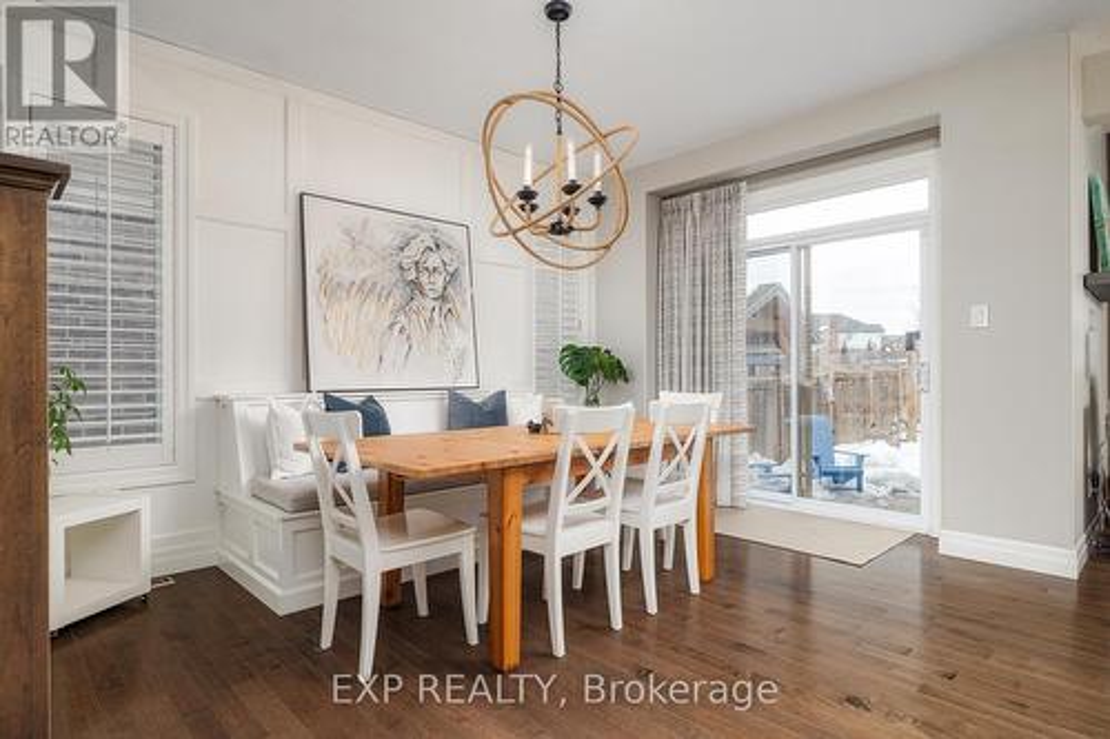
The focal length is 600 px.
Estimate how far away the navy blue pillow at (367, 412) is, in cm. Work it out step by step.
Edge pixels: (325, 409), (386, 412)
Physical span ≈ 36.3 cm
Span in the image = √((386 - 325)² + (412 - 409)²) = 61 px
Distance = focal length · physical span / span in the image = 600 · 36.3 / 61 = 357.0 cm
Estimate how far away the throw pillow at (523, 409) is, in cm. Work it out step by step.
Edge pixels: (507, 409), (543, 409)
Physical span ≈ 25.2 cm
Span in the image = 543 - 507 = 36 px
Distance = focal length · physical span / span in the image = 600 · 25.2 / 36 = 420.0 cm
